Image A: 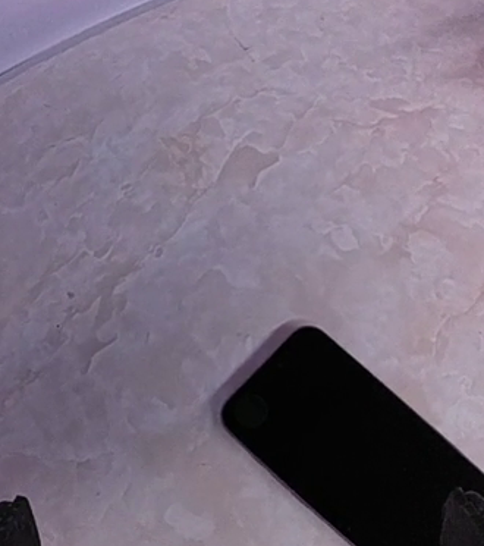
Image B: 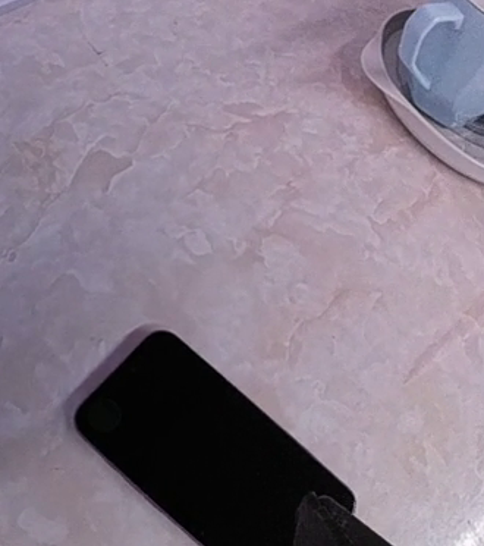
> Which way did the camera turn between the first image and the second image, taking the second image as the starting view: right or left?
left
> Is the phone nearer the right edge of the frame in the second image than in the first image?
no
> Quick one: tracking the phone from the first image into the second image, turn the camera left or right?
left
